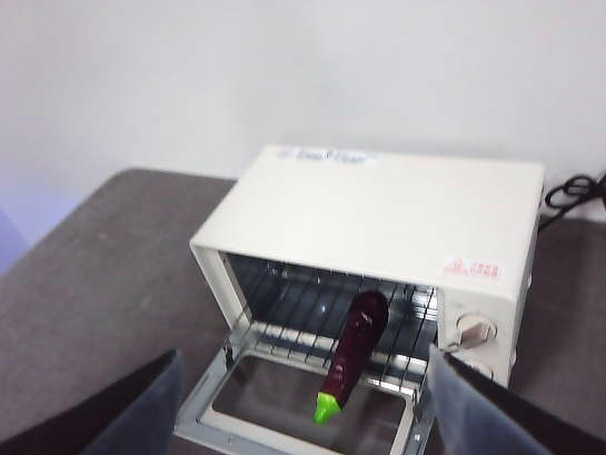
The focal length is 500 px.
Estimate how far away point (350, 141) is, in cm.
84.4
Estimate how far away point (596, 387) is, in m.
0.578
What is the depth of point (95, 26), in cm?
89.5
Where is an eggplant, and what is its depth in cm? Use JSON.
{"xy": [367, 316], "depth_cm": 55.8}
